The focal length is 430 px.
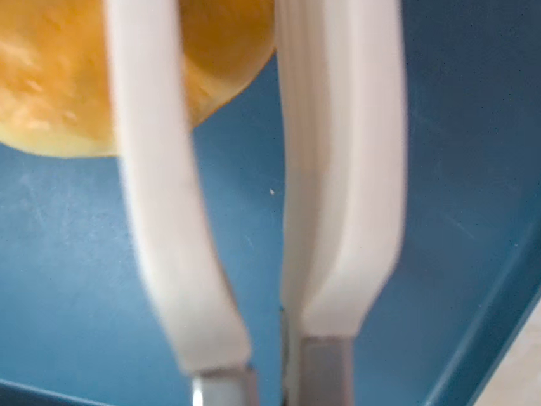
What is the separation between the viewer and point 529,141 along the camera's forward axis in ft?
0.459

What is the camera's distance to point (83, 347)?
0.503 ft

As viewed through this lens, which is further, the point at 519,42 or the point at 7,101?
the point at 519,42

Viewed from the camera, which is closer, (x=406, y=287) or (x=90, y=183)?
(x=90, y=183)

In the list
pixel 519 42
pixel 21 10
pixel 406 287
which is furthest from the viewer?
pixel 406 287

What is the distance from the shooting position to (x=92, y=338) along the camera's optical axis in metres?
0.152

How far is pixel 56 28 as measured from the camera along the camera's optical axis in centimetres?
7.1

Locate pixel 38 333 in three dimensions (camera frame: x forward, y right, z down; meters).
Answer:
(0.150, -0.081, 0.043)

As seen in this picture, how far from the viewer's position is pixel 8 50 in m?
0.071

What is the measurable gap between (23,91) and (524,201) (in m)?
0.151

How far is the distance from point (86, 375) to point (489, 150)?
0.523ft

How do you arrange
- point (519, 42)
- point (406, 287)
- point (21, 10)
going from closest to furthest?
point (21, 10), point (519, 42), point (406, 287)

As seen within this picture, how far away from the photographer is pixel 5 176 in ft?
0.423

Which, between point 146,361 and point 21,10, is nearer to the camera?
point 21,10

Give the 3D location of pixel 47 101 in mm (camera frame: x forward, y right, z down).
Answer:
(73, -38, -16)

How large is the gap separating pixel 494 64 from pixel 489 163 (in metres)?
0.030

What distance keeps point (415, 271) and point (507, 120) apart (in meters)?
0.056

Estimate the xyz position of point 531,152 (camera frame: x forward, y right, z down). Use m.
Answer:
(0.141, 0.086, -0.016)

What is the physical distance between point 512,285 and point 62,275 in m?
0.158

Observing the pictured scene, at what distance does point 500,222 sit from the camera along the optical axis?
5.89 inches

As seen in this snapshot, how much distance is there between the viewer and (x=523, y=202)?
0.484 feet

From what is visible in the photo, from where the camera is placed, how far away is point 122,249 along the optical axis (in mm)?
140
